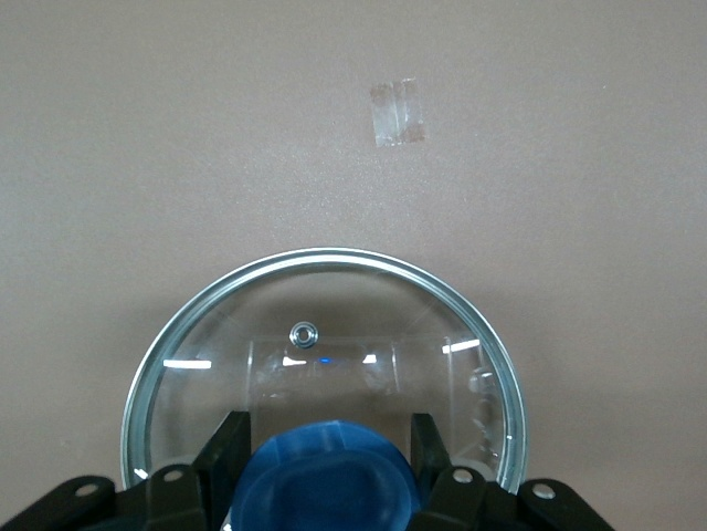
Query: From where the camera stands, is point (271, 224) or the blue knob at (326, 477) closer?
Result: The blue knob at (326, 477).
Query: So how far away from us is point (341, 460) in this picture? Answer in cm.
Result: 13.1 cm.
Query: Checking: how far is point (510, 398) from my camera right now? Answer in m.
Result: 0.185 m.
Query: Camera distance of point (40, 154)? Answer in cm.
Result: 19.9 cm.
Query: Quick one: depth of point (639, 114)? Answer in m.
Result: 0.207 m.
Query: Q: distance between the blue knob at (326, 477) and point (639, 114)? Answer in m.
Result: 0.217 m.
